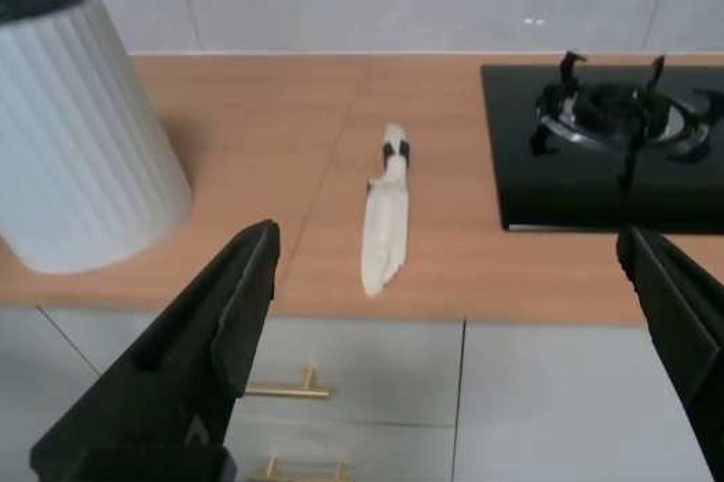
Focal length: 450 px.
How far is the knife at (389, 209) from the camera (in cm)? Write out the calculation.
Real span ≈ 4.0 cm
Edges: (365, 208), (408, 211)
Span in the image = √((408 - 365)² + (211 - 208)²) = 43 px
Distance from the camera = focal length · real span / span in the image = 450 · 4.0 / 43 = 41.9 cm
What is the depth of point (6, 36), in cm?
29.3
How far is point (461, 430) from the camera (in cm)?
57.4
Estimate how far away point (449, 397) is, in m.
0.497
